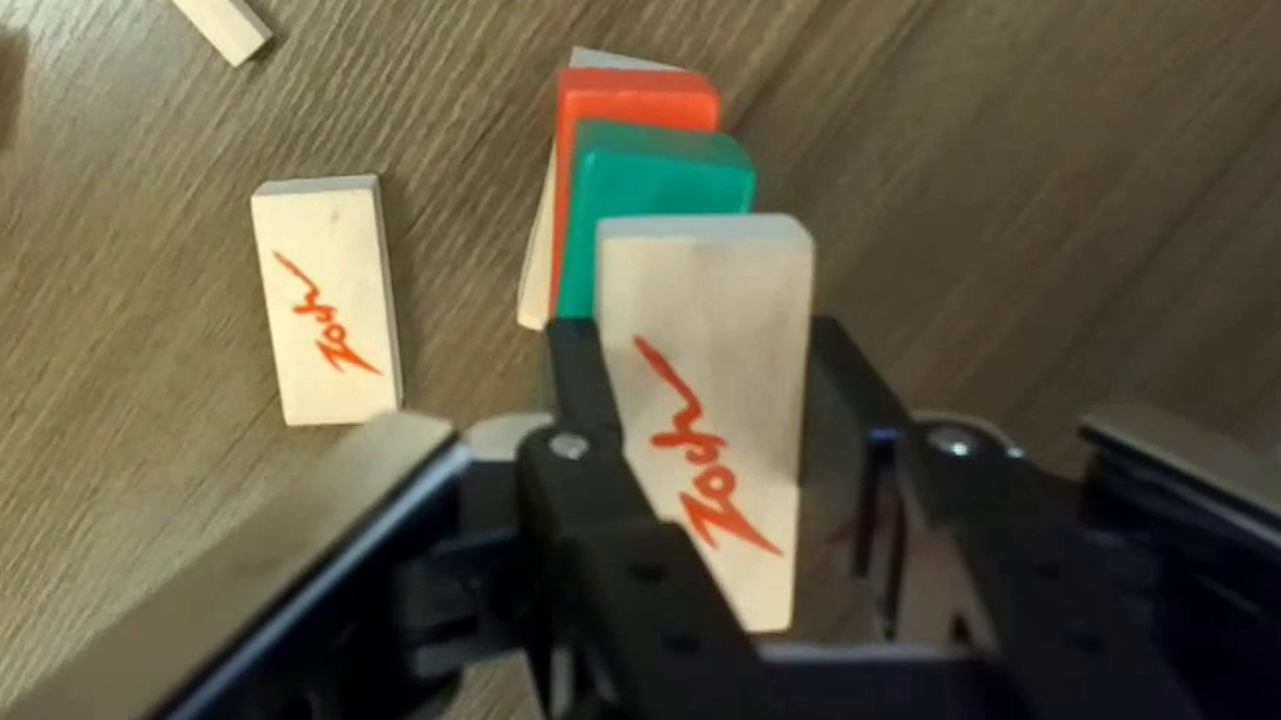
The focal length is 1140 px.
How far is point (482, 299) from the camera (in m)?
0.284
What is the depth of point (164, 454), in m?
0.302
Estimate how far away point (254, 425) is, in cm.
29.8
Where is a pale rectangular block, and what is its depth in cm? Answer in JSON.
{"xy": [316, 215], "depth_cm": 26.4}
